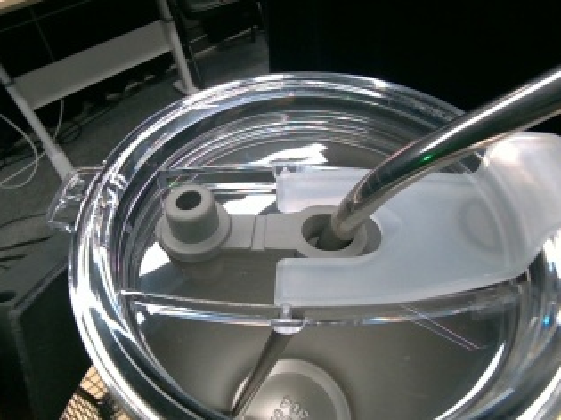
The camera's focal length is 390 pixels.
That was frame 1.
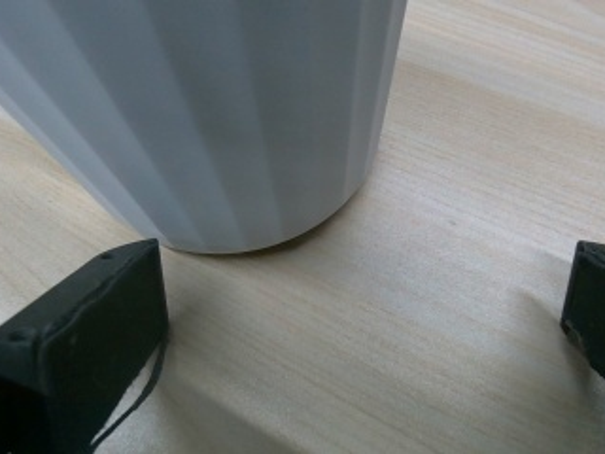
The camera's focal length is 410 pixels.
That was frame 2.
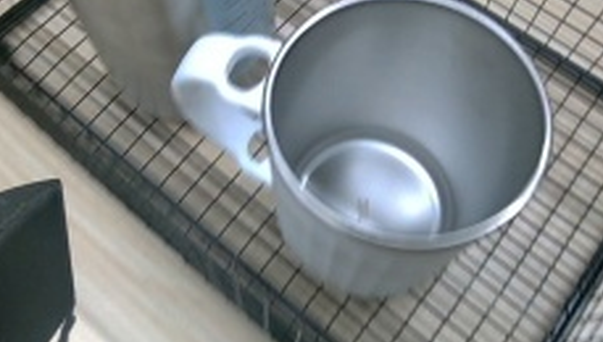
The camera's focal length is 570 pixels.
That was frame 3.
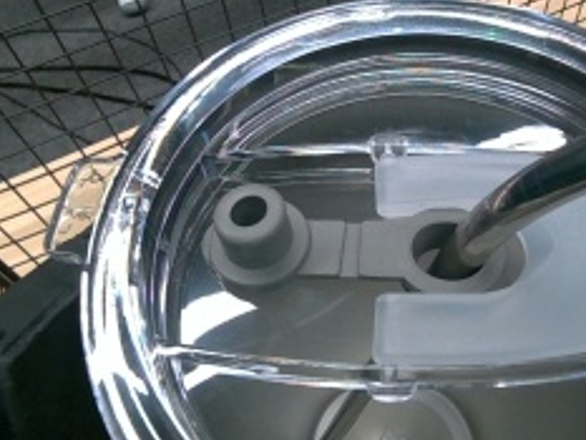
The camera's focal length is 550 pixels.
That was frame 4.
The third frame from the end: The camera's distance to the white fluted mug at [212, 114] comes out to 6 cm.
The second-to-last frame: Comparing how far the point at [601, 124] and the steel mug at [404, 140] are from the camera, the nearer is the steel mug at [404, 140].
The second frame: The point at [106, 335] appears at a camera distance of 7 cm.
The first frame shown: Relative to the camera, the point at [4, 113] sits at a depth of 175 cm.
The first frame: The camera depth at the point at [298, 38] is 147 cm.
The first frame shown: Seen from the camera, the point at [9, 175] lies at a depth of 177 cm.
